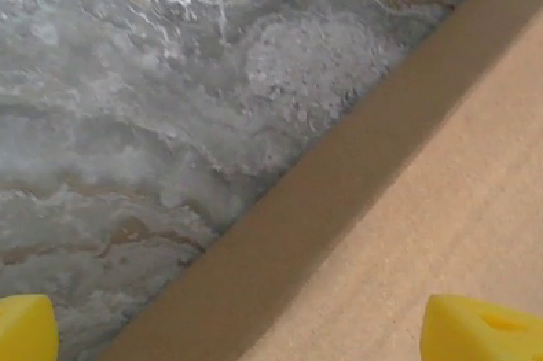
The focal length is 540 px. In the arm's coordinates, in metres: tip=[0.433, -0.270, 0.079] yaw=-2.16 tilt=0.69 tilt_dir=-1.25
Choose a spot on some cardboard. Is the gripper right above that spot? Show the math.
Cardboard: at (494, 173)
Going straight down, the gripper lands at: (135, 267)
Error right in the picture: about 0.082 m
Error up in the picture: about 0.026 m
Picture right, in the arm's axes = (cos(yaw), sin(yaw)) = (cos(-2.16), sin(-2.16)) = (-0.556, -0.831)
Picture up, in the arm's axes = (-sin(yaw), cos(yaw)) = (0.831, -0.556)
Move = error right * picture right + error up * picture up = 0.082 * (-0.556, -0.831) + 0.026 * (0.831, -0.556) = (-0.024, -0.083) m
Target = tip + move = (0.433, -0.270) + (-0.024, -0.083) = (0.409, -0.353) m
Length of the move = sqrt((-0.024)^2 + (-0.083)^2) = 0.086 m
Lined up (within 0.02 m)? 0.086 >= 0.02, so no
